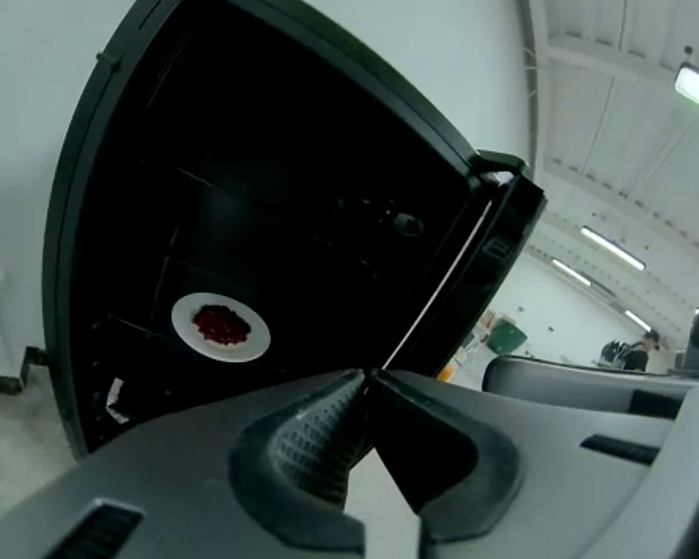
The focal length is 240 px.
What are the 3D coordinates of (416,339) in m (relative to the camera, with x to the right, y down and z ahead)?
(0.073, 0.067, 0.254)

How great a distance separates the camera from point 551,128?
1854 mm

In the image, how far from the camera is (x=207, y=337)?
0.317 meters

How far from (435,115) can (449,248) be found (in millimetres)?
138

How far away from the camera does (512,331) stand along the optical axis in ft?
12.794

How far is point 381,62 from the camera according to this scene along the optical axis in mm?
151

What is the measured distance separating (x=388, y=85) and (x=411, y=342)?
0.256m

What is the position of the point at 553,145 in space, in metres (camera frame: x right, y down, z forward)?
(2.533, -1.629, 2.086)

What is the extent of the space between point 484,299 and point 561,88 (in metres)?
2.746

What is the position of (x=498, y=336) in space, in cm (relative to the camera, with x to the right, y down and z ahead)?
(278.8, 112.6, 400.3)

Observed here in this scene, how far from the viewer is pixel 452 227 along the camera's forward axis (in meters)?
0.247

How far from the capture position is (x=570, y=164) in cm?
213.6

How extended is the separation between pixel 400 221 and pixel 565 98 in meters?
2.793

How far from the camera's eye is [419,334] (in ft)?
0.827

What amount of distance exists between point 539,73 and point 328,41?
245.5 cm

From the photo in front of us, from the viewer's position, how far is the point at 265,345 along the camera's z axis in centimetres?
37.5

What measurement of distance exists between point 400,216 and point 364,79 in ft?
0.524

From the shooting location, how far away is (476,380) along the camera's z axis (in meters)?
2.707
